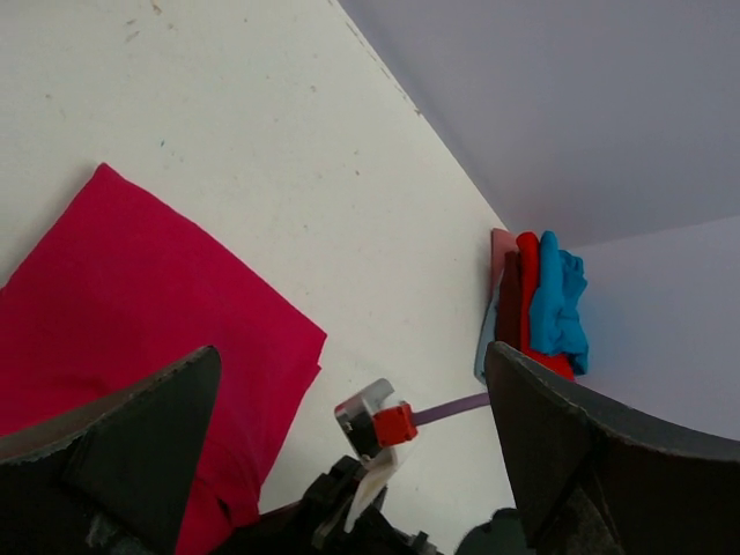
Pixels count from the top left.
Fingertips to the shirt at (140, 300): how far?
23.8 centimetres
